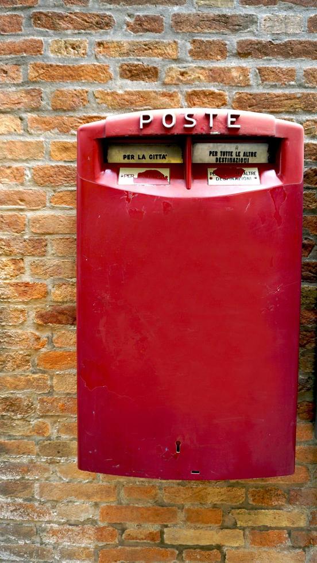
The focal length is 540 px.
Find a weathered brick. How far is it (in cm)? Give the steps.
Pixel: (208, 75)
Endpoints: (165, 75), (249, 75)
Apparent span = 249 - 165 = 84 px
Real span ~ 23.4 cm
Depth = focal length * real span / apparent span = 540 * 23.4 / 84 = 150.4 cm
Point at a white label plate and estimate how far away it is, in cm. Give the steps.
Pixel: (230, 153)
Endpoints: (192, 153), (267, 153)
Apparent span = 267 - 192 = 75 px
Real span ~ 17.0 cm
Depth = focal length * real span / apparent span = 540 * 17.0 / 75 = 122.4 cm
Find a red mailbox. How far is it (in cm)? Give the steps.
Pixel: (189, 292)
Endpoints: (186, 476), (195, 108)
Apparent span = sqrt((195 - 186)**2 + (476 - 108)**2) = 368 px
Real span ~ 82.7 cm
Depth = focal length * real span / apparent span = 540 * 82.7 / 368 = 121.4 cm
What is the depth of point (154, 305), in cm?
121.9
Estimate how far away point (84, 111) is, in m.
1.532
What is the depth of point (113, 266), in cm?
122.3
